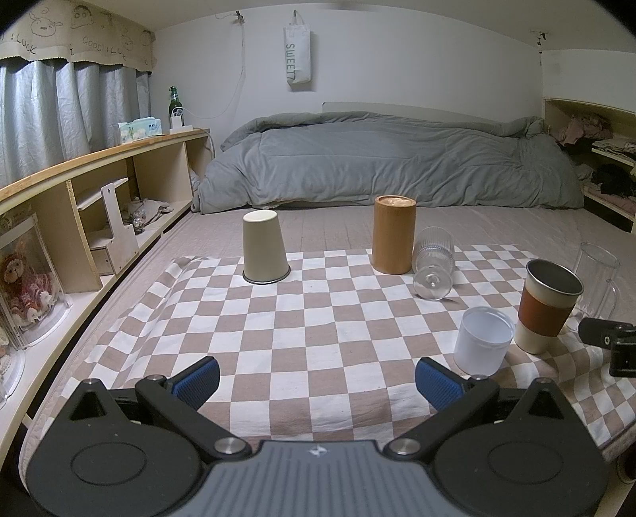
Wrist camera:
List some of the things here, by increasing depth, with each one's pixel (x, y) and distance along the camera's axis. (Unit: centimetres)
metal cup with brown sleeve: [551, 291]; 25.3 cm
white plastic cup: [485, 335]; 31.6 cm
clear glass mug: [433, 263]; 43.3 cm
brown cylindrical container: [394, 216]; 44.4 cm
white plastic cup: [265, 261]; 47.7 cm
tissue pack: [138, 129]; 82.4 cm
white hanging bag: [297, 36]; 96.4 cm
gray comforter: [350, 158]; 106.1 cm
green glass bottle: [175, 107]; 109.1 cm

